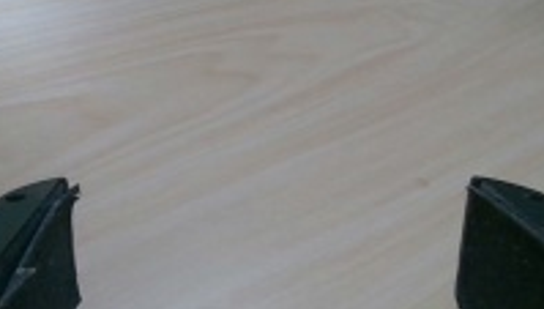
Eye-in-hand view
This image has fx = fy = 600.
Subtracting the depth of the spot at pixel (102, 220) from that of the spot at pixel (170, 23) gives 8 centimetres.
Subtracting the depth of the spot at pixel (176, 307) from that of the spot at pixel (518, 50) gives 18 centimetres.
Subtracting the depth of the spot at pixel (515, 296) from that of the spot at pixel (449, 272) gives 17 centimetres.
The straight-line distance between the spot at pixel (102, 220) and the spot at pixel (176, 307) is 4 centimetres.
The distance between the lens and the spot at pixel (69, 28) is 28 centimetres.
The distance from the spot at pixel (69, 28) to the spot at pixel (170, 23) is 5 centimetres.
